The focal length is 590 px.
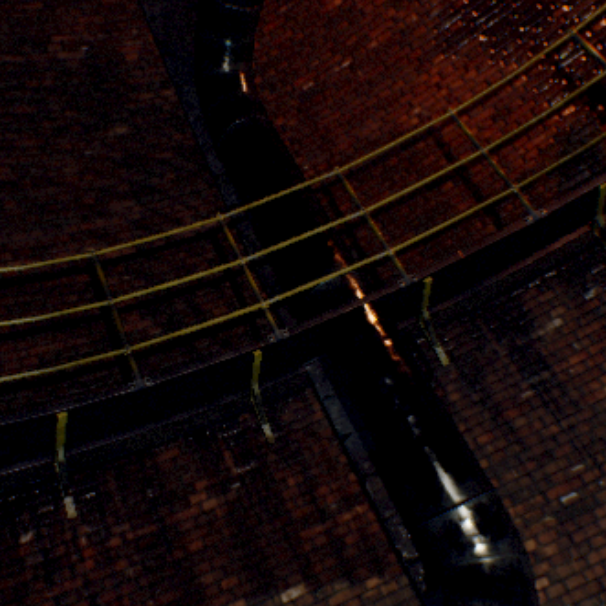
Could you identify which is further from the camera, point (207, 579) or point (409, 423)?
point (207, 579)

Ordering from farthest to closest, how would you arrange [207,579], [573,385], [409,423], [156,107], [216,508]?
[156,107] > [573,385] > [216,508] > [207,579] > [409,423]

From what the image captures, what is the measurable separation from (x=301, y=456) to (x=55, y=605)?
237 cm

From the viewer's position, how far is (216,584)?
190 inches

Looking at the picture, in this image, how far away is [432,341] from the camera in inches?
231

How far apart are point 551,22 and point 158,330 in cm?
518

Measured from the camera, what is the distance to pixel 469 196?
6.43 m

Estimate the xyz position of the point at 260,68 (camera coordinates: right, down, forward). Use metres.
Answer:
(-0.52, -2.70, 6.70)

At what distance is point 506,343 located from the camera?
591 cm

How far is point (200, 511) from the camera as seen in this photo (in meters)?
5.08

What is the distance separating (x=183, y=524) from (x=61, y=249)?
295 centimetres

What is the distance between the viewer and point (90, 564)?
15.1 ft

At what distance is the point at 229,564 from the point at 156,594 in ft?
2.10

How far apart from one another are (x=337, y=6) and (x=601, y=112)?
3032 mm

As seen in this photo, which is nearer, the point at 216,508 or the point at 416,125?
the point at 216,508

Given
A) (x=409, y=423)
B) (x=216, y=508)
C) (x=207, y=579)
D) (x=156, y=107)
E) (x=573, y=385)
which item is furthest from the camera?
(x=156, y=107)

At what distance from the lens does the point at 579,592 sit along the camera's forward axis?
5.08m

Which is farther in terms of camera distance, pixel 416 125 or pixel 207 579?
pixel 416 125

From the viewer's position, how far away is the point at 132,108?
6359 millimetres

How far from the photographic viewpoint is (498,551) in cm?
415

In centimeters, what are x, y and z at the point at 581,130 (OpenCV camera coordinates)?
(276, -175, 624)

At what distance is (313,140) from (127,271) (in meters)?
2.58

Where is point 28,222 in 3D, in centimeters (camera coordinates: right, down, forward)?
(-283, -83, 572)
